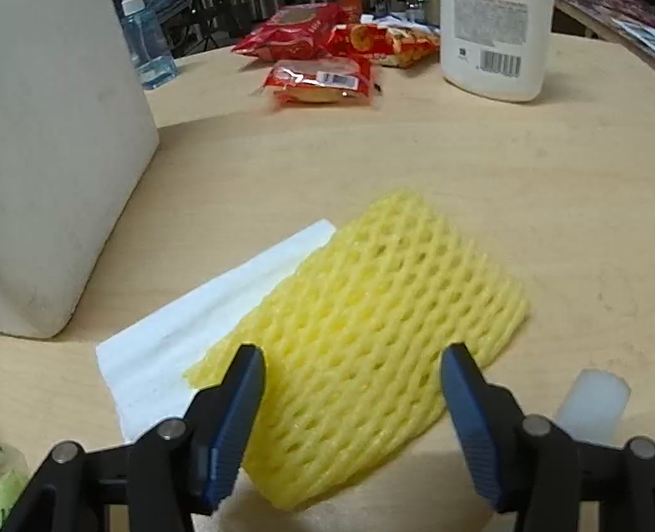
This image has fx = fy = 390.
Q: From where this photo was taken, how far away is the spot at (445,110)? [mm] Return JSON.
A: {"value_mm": 234}
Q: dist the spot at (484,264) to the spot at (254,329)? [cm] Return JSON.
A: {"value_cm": 7.9}
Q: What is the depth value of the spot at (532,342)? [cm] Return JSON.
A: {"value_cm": 12.7}
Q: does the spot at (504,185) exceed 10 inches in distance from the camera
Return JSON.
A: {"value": false}
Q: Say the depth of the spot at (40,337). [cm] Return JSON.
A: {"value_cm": 15.6}
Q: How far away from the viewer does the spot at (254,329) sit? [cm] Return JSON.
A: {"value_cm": 11.7}
